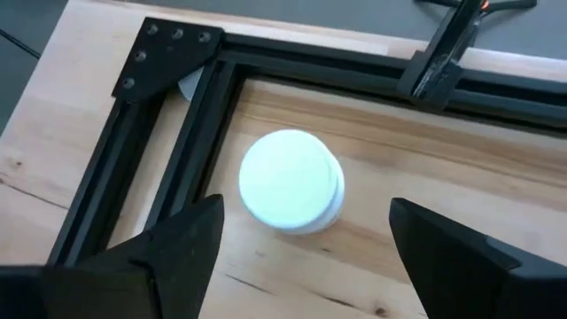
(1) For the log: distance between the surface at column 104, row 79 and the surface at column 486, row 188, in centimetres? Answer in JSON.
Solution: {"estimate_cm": 26.8}
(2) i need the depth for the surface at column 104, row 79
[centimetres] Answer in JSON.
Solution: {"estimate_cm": 21.9}
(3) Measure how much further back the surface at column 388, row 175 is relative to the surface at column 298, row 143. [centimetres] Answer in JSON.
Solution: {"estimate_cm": 5.8}
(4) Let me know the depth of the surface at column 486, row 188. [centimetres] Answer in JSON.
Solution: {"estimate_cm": 15.4}
